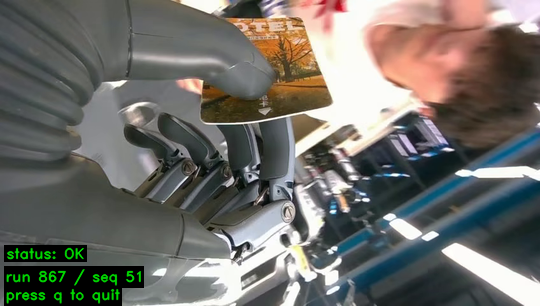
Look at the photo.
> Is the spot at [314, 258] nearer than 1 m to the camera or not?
no
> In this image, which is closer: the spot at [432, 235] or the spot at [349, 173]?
spot at [432, 235]
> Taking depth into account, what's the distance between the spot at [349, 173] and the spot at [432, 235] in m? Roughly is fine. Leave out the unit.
1.2
